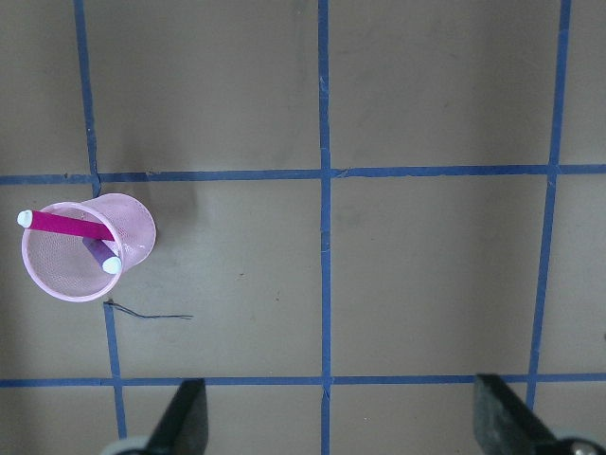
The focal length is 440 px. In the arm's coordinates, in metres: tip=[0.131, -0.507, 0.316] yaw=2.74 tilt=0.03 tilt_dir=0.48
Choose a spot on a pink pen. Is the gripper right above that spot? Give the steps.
Pink pen: pixel (34, 220)
Where the gripper would land: (322, 241)
Error right in the image ≈ -0.236 m
Error up in the image ≈ 0.041 m
Image right, in the arm's axes = (cos(yaw), sin(yaw)) = (cos(2.74), sin(2.74)) = (-0.920, 0.391)
Image up, in the arm's axes = (-sin(yaw), cos(yaw)) = (-0.391, -0.920)
Move = error right · image right + error up · image up = -0.236 · (-0.920, 0.391) + 0.041 · (-0.391, -0.920) = (0.201, -0.130) m
New position = tip + move = (0.131, -0.507) + (0.201, -0.130) = (0.332, -0.637) m
Distance to move = √(0.201² + (-0.130)²) = 0.239 m
Lined up (within 0.02 m)? 0.239 ≥ 0.02, so no
